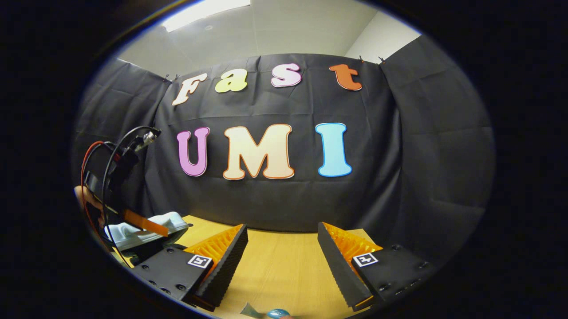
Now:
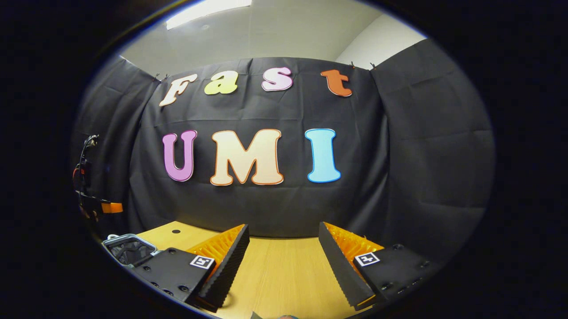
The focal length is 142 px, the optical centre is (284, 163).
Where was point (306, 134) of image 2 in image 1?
[316, 129]
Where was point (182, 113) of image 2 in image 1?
[195, 111]
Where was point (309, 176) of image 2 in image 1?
[320, 170]
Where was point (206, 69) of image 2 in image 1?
[215, 68]
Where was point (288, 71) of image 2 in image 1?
[296, 67]
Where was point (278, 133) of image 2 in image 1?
[288, 127]
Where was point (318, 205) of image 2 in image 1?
[329, 199]
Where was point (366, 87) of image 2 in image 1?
[376, 81]
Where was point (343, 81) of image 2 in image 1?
[352, 75]
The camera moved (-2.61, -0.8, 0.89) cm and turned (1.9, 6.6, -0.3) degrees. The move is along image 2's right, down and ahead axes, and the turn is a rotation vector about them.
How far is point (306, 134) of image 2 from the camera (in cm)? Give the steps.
Match in image 1: (316, 129)
Lens distortion: too large to triangulate
Depth ≈ 68.9 cm
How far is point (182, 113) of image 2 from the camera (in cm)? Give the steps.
Match in image 1: (195, 111)
Lens distortion: too large to triangulate
Depth ≈ 64.5 cm
